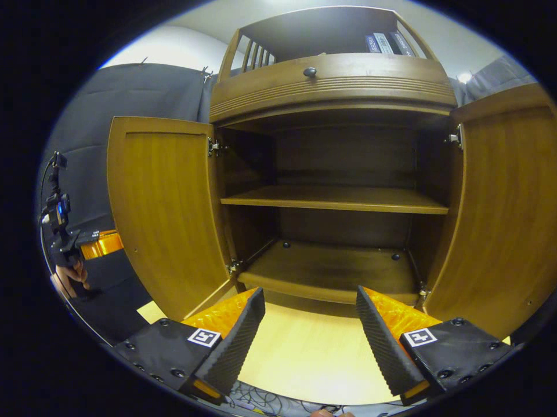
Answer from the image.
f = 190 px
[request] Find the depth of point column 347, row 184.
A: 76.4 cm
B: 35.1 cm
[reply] B
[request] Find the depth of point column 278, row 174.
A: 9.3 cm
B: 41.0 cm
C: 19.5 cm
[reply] B
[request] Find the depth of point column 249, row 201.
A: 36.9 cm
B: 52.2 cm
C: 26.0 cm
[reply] C
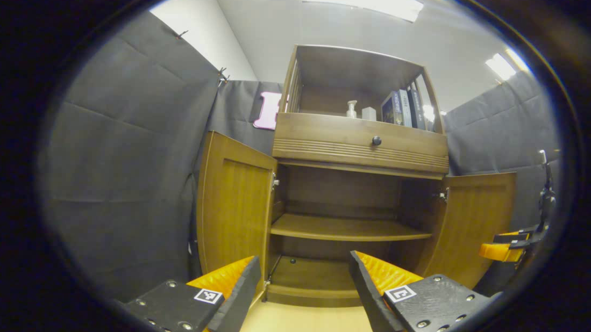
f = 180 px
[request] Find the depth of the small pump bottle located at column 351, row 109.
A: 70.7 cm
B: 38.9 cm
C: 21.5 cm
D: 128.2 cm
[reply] A
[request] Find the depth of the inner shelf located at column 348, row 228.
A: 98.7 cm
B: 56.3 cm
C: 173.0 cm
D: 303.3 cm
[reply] B
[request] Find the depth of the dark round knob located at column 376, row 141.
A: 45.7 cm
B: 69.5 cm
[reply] A
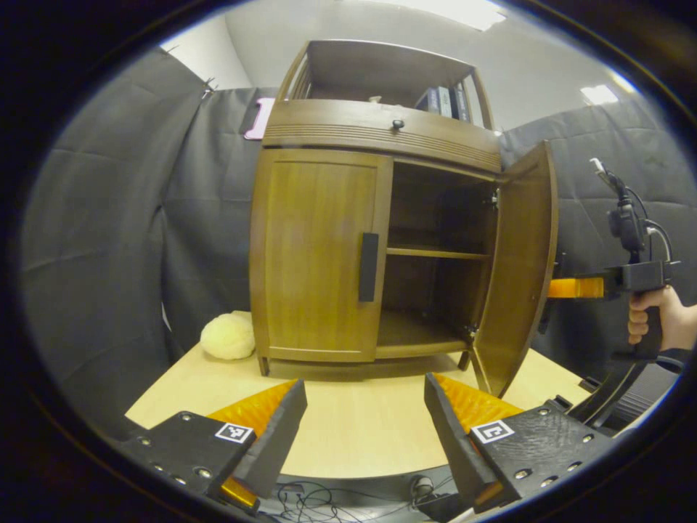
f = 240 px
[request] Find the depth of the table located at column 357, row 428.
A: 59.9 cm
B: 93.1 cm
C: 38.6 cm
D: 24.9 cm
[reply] C
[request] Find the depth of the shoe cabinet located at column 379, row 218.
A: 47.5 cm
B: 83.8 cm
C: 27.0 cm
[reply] A
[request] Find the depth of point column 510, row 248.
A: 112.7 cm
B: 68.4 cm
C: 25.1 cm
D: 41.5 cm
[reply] D
